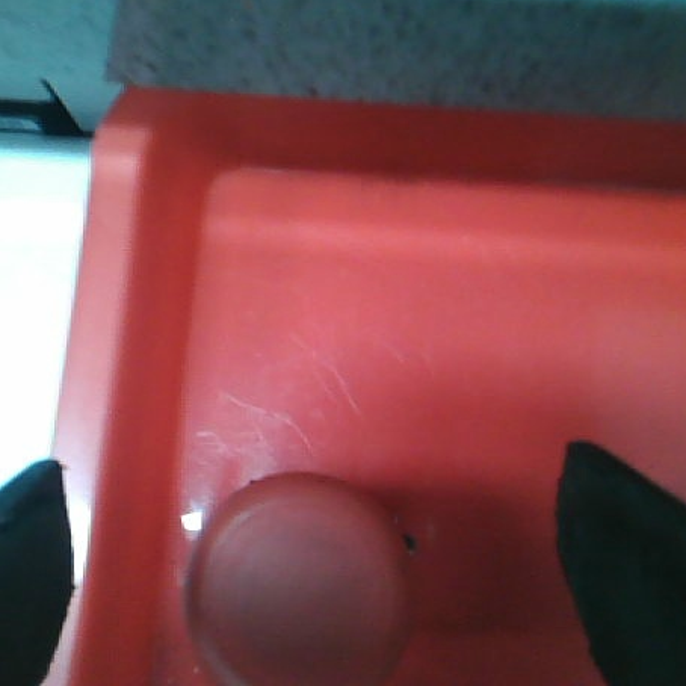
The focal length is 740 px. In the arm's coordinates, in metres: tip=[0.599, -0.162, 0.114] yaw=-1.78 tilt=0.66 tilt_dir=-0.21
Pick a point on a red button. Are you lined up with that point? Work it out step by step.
Red button: at (302, 580)
Where the gripper would land if lowered vertically: (326, 511)
Error right in the picture ≈ -0.004 m
Error up in the picture ≈ -0.010 m
Picture right, in the arm's axes = (cos(yaw), sin(yaw)) = (cos(-1.78), sin(-1.78)) = (-0.208, -0.978)
Picture up, in the arm's axes = (-sin(yaw), cos(yaw)) = (0.978, -0.208)
Move = error right × picture right + error up × picture up = -0.004 × (-0.208, -0.978) + (-0.010) × (0.978, -0.208) = (-0.009, 0.006) m
New position = tip + move = (0.599, -0.162) + (-0.009, 0.006) = (0.590, -0.156) m
Distance to move = √((-0.009)² + 0.006²) = 0.011 m
Lined up (within 0.02 m)? 0.011 < 0.02, so yes
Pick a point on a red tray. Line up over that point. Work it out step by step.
Red tray: at (464, 339)
Where the gripper would land if lowered vertically: (326, 511)
Error right in the picture ≈ 0.040 m
Error up in the picture ≈ 0.048 m
Picture right, in the arm's axes = (cos(yaw), sin(yaw)) = (cos(-1.78), sin(-1.78)) = (-0.208, -0.978)
Picture up, in the arm's axes = (-sin(yaw), cos(yaw)) = (0.978, -0.208)
Move = error right × picture right + error up × picture up = 0.040 × (-0.208, -0.978) + 0.048 × (0.978, -0.208) = (0.039, -0.049) m
New position = tip + move = (0.599, -0.162) + (0.039, -0.049) = (0.638, -0.211) m
Distance to move = √(0.039² + (-0.049)²) = 0.063 m
Lined up before the move (within 0.02 m)? 0.063 ≥ 0.02, so no
